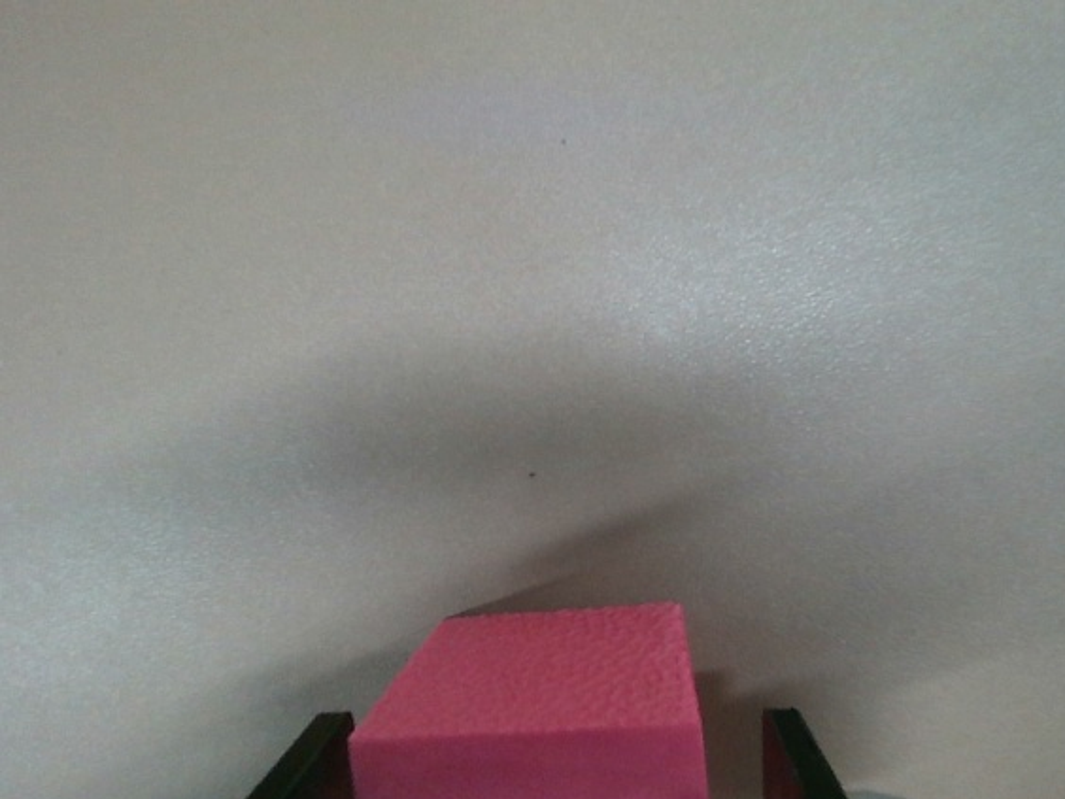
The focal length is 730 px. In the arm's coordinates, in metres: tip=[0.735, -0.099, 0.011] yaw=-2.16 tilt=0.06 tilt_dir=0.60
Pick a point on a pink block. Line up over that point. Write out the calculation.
Pink block: at (531, 754)
Spot straight below the gripper: (560, 722)
Gap right in the image ~ 0.001 m
Gap up in the image ~ 0.015 m (measured in the arm's xy plane; from this camera angle, the point appears below the landing spot)
Image right, in the arm's axes = (cos(yaw), sin(yaw)) = (cos(-2.16), sin(-2.16)) = (-0.556, -0.831)
Image up, in the arm's axes = (-sin(yaw), cos(yaw)) = (0.831, -0.556)
Move = gap right * image right + gap up * image up = 0.001 * (-0.556, -0.831) + 0.015 * (0.831, -0.556) = (0.012, -0.009) m
New position = tip + move = (0.735, -0.099) + (0.012, -0.009) = (0.747, -0.108) m
Distance to move = sqrt(0.012**2 + (-0.009)**2) = 0.015 m
Lined up before the move (within 0.02 m)? 0.015 < 0.02, so yes
